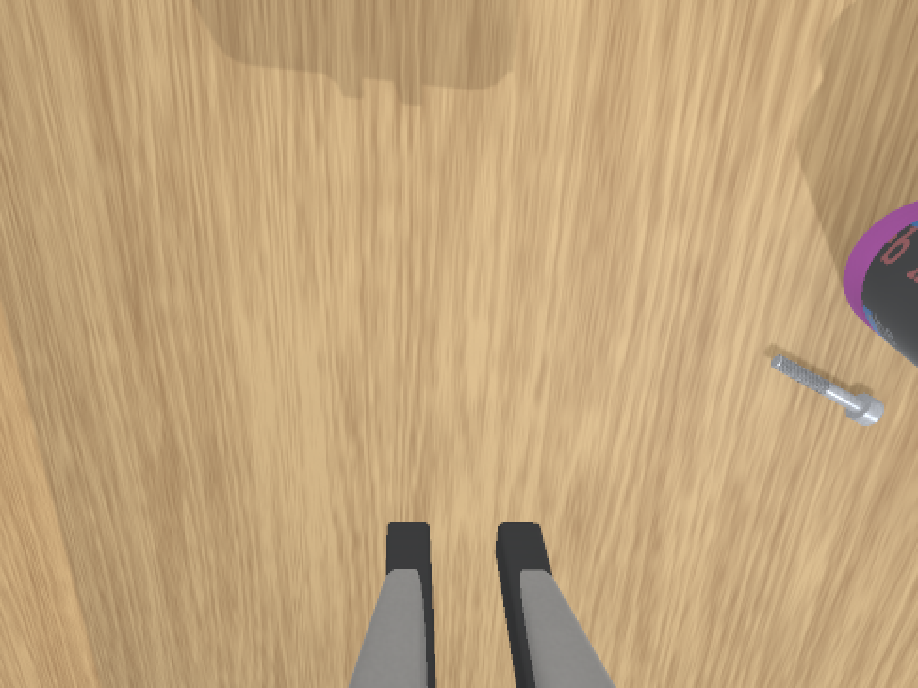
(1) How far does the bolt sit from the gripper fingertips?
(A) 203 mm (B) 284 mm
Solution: (A)
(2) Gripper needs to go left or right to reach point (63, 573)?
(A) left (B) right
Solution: (A)
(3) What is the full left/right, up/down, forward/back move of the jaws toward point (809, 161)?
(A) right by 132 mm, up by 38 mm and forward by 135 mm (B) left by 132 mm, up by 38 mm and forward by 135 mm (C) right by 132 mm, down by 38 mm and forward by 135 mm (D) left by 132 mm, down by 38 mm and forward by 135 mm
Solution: (A)
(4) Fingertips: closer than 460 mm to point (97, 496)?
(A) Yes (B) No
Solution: (A)
